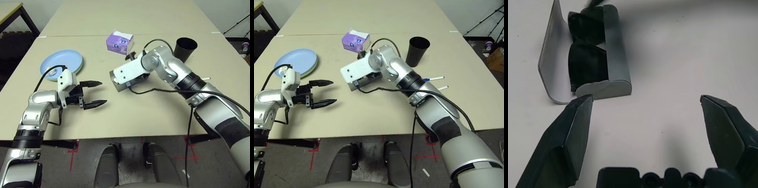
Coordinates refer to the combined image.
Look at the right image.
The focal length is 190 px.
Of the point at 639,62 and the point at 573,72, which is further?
the point at 639,62

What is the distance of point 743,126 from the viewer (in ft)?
0.280

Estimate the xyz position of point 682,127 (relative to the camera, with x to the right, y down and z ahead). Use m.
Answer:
(0.046, 0.031, 0.177)

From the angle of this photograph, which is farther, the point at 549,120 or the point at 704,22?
the point at 704,22

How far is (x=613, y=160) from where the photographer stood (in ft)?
0.532

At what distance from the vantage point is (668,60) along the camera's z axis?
232mm

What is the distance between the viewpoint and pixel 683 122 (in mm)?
180

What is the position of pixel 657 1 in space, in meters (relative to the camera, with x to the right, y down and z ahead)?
(0.042, -0.159, 0.323)

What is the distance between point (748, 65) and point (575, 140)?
0.698 ft

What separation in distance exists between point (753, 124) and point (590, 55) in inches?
7.04

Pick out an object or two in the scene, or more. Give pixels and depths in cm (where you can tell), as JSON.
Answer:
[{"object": "black sunglasses", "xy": [587, 62], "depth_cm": 20.8}, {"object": "grey glasses case", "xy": [617, 45]}]

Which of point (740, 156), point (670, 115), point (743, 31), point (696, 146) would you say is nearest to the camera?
point (740, 156)

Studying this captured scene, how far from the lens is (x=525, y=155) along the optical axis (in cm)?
16.9

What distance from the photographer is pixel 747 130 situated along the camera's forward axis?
0.272ft

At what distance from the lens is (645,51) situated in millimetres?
244

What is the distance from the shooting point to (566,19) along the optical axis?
0.303 metres

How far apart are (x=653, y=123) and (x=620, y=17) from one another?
0.631 feet

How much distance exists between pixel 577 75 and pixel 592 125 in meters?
0.055
